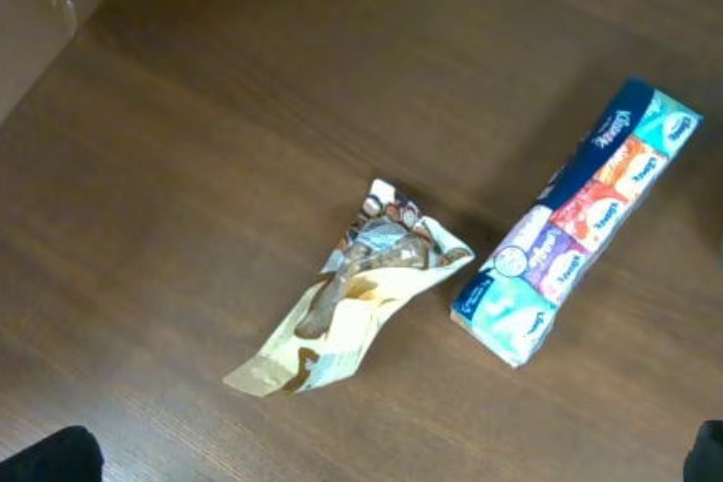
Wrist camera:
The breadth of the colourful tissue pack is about 6.9 centimetres.
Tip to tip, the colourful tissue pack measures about 26.7 centimetres.
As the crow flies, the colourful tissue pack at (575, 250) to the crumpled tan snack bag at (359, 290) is 17.6 centimetres.
